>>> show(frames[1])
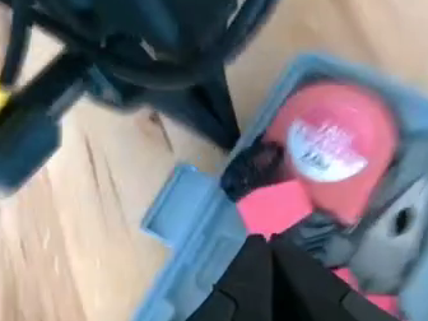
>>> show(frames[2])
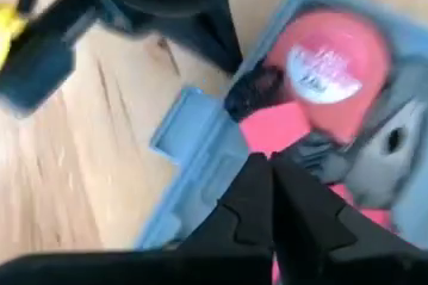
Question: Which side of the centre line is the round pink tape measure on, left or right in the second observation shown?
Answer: Right.

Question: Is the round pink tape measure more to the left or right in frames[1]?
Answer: Right.

